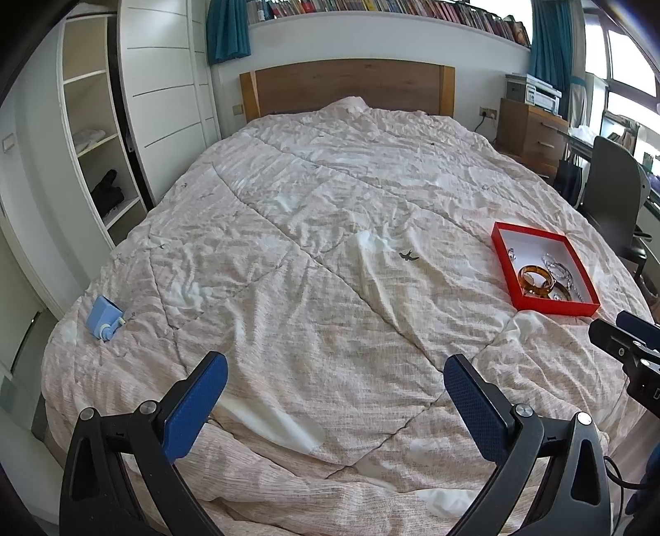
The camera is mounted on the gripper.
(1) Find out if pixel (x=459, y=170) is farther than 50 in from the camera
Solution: No.
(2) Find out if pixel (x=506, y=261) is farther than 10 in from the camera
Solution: Yes.
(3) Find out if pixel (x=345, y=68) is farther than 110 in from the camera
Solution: No.
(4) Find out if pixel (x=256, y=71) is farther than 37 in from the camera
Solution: Yes.
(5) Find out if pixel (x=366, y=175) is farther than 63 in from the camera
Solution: No.
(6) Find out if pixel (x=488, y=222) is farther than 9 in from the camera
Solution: Yes.
